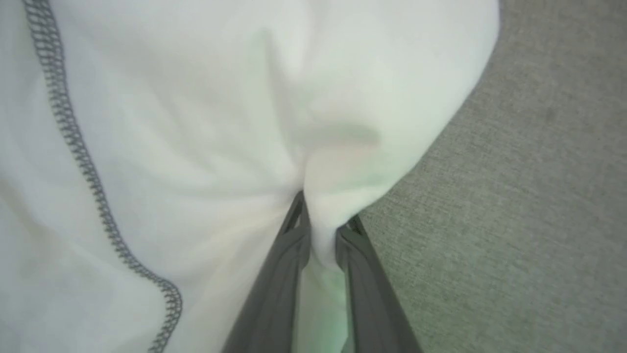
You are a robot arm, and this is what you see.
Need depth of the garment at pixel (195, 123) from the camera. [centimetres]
9 centimetres
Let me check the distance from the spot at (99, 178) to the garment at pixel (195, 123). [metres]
0.04 metres
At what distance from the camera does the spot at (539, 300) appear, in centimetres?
8 centimetres
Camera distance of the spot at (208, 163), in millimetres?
93 millimetres
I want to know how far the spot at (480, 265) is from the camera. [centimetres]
8 centimetres
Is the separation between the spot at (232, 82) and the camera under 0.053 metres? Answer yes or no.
no
